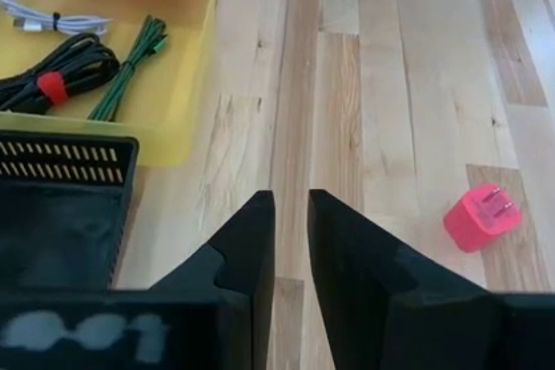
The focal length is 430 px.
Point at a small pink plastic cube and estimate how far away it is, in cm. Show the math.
Location: (478, 217)
Edges: (450, 236), (510, 197)
Apparent span = √((510 − 450)² + (236 − 197)²) = 72 px
Real span ≈ 5.1 cm
Depth = focal length × real span / apparent span = 430 × 5.1 / 72 = 30.5 cm
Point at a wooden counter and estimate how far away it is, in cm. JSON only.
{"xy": [427, 91], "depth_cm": 41.3}
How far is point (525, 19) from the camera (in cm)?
47.5
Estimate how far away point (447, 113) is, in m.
0.397
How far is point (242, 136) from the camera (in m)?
0.377
